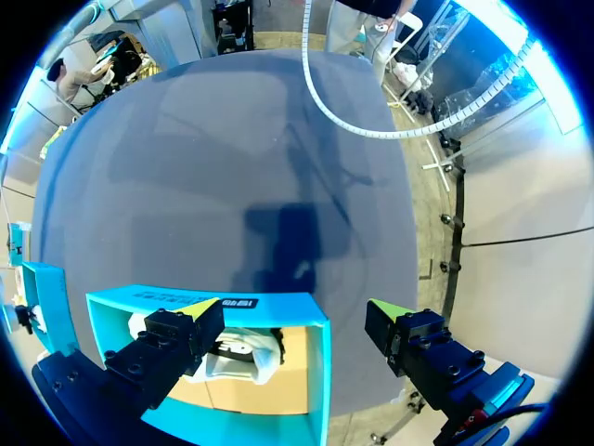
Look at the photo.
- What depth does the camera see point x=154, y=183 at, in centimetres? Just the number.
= 32.9
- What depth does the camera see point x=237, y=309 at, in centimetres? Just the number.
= 21.7
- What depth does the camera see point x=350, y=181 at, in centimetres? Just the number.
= 35.9
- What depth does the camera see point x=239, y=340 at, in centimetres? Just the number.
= 24.1
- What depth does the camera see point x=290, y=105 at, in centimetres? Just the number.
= 37.3
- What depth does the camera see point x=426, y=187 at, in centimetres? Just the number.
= 123.4
